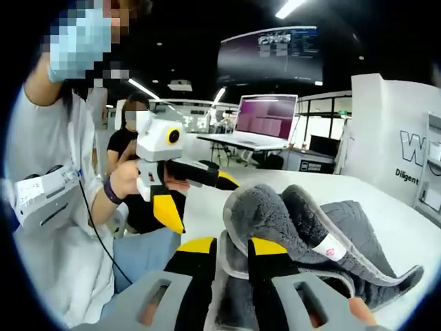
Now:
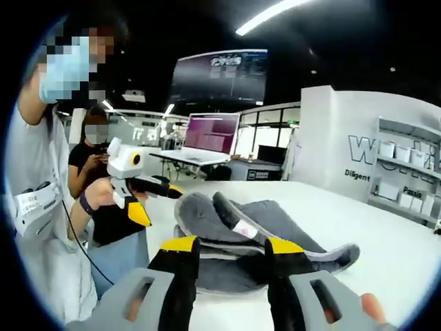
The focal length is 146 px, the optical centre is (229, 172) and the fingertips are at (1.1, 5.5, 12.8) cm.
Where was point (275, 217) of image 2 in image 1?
[361, 229]
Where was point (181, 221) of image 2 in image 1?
[232, 228]
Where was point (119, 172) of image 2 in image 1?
[149, 153]
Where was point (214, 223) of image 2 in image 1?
[284, 234]
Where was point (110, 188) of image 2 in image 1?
[136, 173]
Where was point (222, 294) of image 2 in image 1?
out of view
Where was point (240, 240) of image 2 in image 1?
[316, 261]
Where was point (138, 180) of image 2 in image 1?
[176, 163]
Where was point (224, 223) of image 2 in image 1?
[301, 235]
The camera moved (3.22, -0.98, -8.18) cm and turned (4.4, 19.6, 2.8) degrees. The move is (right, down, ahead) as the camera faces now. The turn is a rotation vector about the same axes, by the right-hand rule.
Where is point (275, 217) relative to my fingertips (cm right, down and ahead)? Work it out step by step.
Match in image 1: (361, 229)
Lens distortion: too large to triangulate
Depth: about 23.5 cm
Right of the camera: about 8.0 cm
Down from the camera: about 7.8 cm
From the fingertips = (right, down, depth) - fingertips = (8.0, 7.8, 23.5) - (1.1, 5.5, 12.8) = (6.9, 2.3, 10.7) cm
Would closing now pinch that exact spot? no
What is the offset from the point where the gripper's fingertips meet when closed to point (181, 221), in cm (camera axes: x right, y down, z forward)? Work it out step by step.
Match in image 1: (232, 228)
Lens distortion: too large to triangulate
Depth: about 20.7 cm
Right of the camera: about -7.3 cm
Down from the camera: about 7.6 cm
From the fingertips = (right, down, depth) - fingertips = (-7.3, 7.6, 20.7) - (1.1, 5.5, 12.8) = (-8.4, 2.1, 7.9) cm
Would closing now pinch that exact spot? no
